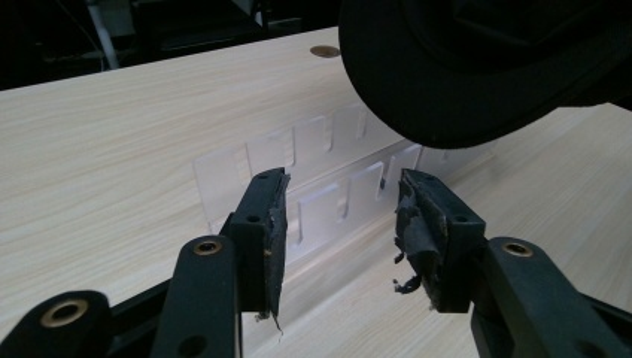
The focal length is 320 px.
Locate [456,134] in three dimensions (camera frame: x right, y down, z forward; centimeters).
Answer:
(8.7, -2.7, 19.9)

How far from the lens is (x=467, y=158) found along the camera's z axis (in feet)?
1.057

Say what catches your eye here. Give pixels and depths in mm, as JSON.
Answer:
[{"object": "slotted rack", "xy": [313, 160], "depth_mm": 273}, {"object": "hat", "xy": [476, 60], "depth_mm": 199}]

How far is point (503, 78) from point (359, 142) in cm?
13.6

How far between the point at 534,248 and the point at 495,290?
1.4 cm

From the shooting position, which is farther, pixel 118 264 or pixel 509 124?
pixel 118 264

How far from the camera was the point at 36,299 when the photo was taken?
203 mm

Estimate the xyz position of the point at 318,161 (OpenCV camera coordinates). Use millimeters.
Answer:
(2, -15, 277)

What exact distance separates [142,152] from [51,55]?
168.2cm

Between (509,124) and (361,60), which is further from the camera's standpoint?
(361,60)

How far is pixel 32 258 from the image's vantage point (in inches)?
8.76

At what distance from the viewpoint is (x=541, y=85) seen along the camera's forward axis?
0.169m

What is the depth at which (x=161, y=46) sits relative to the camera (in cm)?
104.2

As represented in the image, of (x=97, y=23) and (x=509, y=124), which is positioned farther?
(x=97, y=23)

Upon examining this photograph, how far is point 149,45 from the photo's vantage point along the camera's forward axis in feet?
3.510

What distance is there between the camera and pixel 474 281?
0.074m

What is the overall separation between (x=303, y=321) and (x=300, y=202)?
81 mm

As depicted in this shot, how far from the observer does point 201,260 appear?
0.065m
